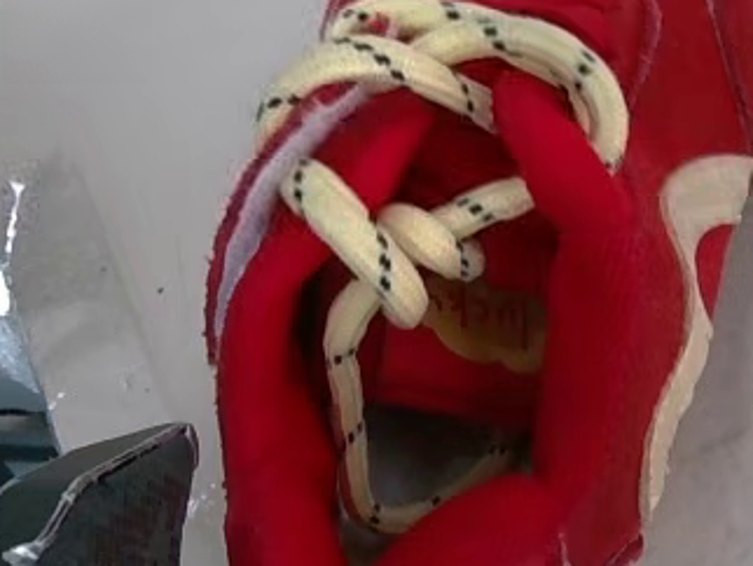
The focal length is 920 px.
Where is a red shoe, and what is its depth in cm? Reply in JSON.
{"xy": [536, 76], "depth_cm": 10.8}
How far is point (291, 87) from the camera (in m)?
0.10
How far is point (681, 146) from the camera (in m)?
0.13
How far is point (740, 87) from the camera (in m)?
0.14
